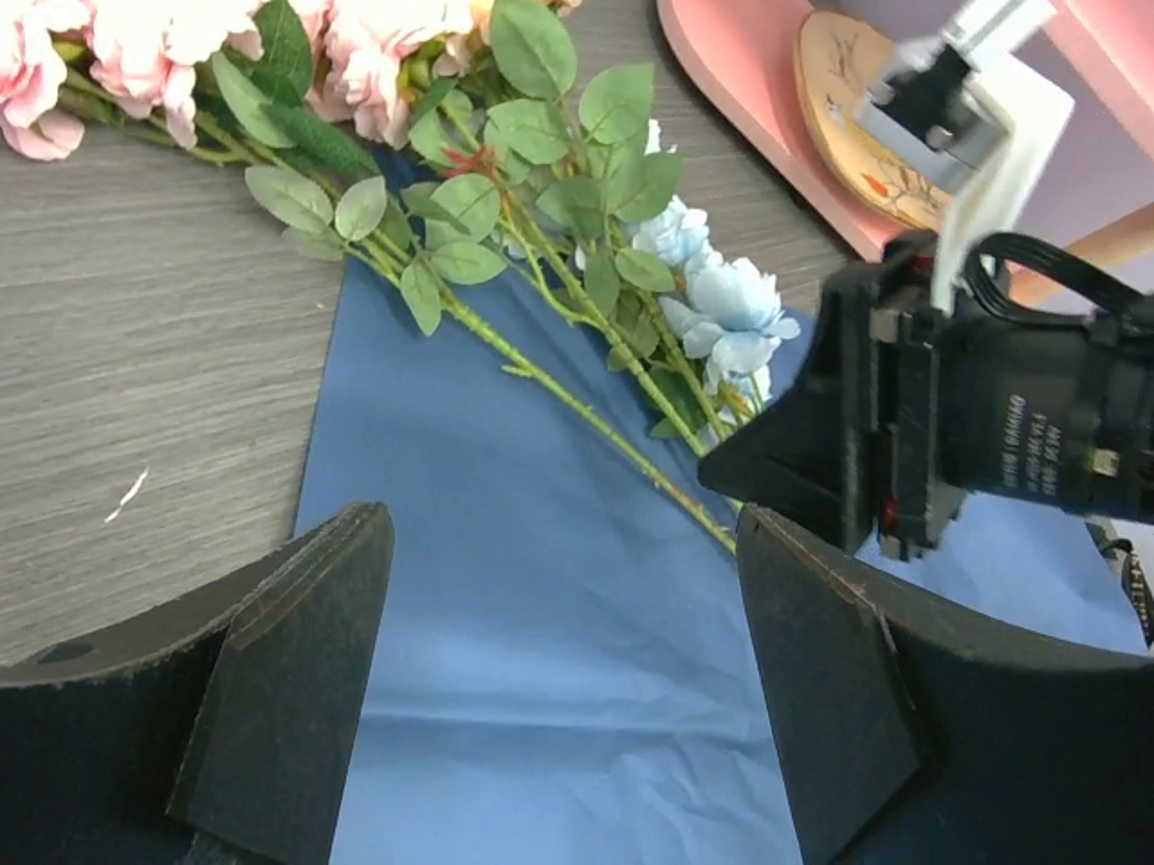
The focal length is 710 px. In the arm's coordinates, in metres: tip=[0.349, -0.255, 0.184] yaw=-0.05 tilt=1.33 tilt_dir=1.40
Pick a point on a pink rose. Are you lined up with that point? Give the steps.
Pink rose: at (42, 134)
Going straight down, the gripper lands at: (374, 633)
Offset right in the picture ~ -0.156 m
Offset up in the picture ~ 0.179 m
Picture right, in the arm's axes = (cos(yaw), sin(yaw)) = (cos(-0.05), sin(-0.05)) = (0.999, -0.050)
Picture up, in the arm's axes = (-sin(yaw), cos(yaw)) = (0.050, 0.999)
Move = offset right * picture right + offset up * picture up = -0.156 * (0.999, -0.050) + 0.179 * (0.050, 0.999) = (-0.147, 0.187) m
New position = tip + move = (0.349, -0.255) + (-0.147, 0.187) = (0.202, -0.068) m
Length of the move = sqrt((-0.147)**2 + 0.187**2) = 0.238 m
Lined up (within 0.02 m)? 0.238 >= 0.02, so no
